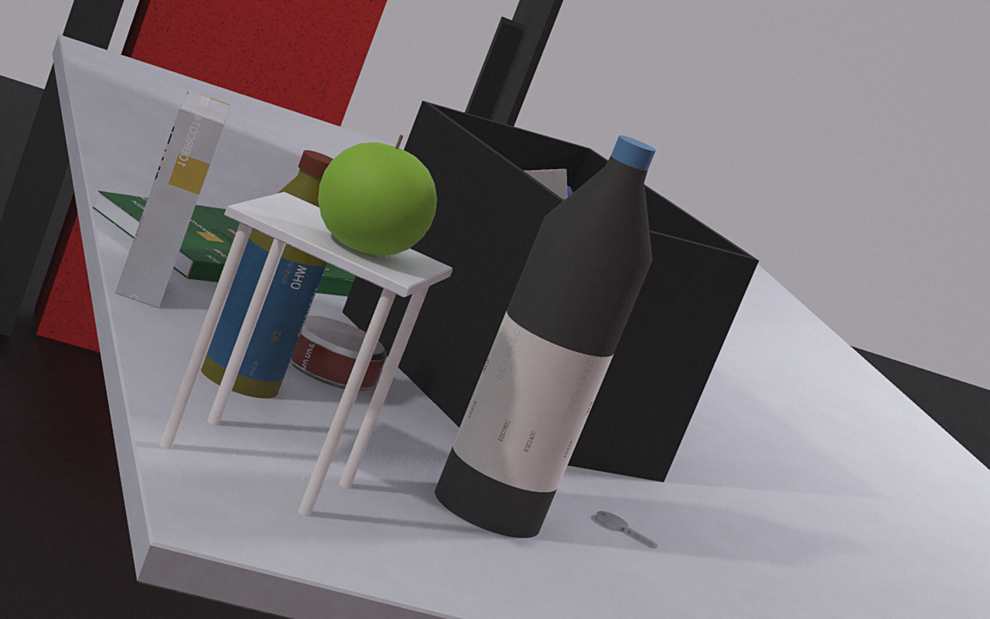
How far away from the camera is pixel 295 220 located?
1458 mm

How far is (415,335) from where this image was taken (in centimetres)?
186.2

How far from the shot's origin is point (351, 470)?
1529 mm

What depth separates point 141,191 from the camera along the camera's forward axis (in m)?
2.123

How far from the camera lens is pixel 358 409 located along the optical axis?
171.9cm

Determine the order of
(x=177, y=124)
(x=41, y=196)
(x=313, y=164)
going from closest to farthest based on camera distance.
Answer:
1. (x=313, y=164)
2. (x=177, y=124)
3. (x=41, y=196)

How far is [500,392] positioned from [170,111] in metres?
1.115

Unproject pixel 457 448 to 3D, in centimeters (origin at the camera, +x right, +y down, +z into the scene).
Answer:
(-2.9, 10.6, 157.6)

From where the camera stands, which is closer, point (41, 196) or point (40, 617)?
point (40, 617)

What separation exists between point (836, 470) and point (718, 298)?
399 millimetres

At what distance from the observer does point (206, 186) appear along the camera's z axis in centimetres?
224.7

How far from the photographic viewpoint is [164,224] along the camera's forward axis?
1753mm

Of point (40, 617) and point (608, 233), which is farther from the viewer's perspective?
point (40, 617)

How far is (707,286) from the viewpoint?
178.3 centimetres

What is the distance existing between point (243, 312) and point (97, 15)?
2.359 m

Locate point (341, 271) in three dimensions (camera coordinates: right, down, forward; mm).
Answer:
(-153, -37, 2046)

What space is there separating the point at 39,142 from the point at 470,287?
7.864ft
